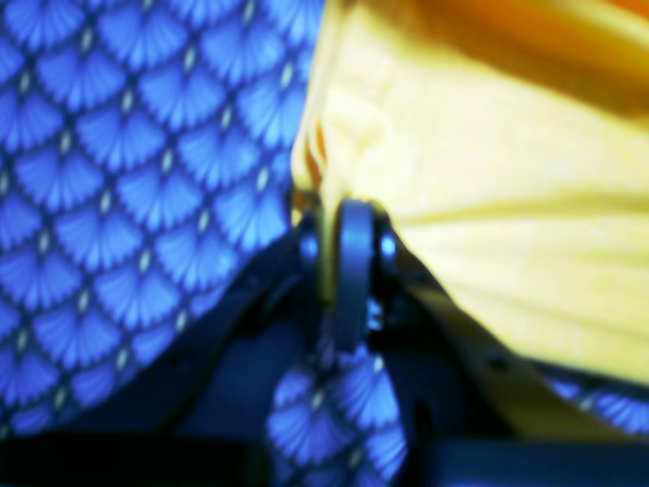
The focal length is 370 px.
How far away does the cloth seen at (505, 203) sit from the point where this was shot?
12.5 cm.

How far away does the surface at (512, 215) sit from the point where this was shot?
12.6 cm.

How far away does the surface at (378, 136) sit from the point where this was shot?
12.7 cm.

